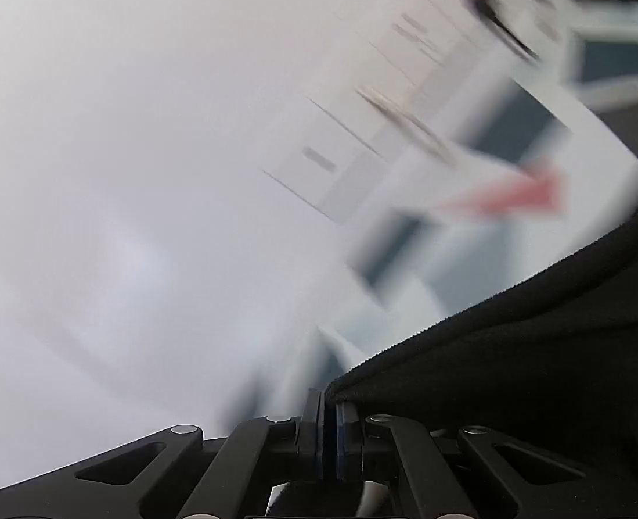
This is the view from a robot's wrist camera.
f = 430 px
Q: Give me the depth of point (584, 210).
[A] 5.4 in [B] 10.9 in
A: B
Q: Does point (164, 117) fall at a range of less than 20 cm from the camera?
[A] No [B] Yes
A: A
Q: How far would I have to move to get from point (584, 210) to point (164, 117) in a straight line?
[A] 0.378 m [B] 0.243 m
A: A
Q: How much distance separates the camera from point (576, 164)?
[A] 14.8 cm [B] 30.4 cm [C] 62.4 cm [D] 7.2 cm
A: B
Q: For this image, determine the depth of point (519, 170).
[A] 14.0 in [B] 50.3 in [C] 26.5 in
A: A
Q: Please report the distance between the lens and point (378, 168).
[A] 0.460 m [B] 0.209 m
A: A
